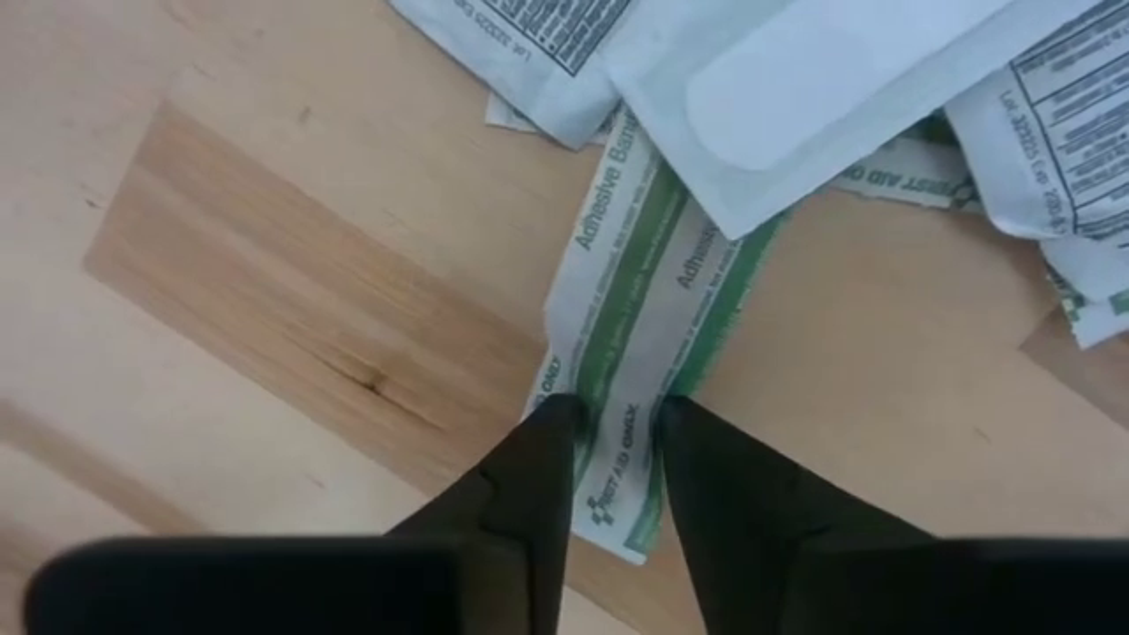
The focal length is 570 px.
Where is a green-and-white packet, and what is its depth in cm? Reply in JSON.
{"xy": [653, 283], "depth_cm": 8.6}
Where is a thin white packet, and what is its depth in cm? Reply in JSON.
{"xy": [770, 85], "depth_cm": 7.5}
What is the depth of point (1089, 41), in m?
0.070
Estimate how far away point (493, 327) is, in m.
0.088
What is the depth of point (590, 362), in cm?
8.9
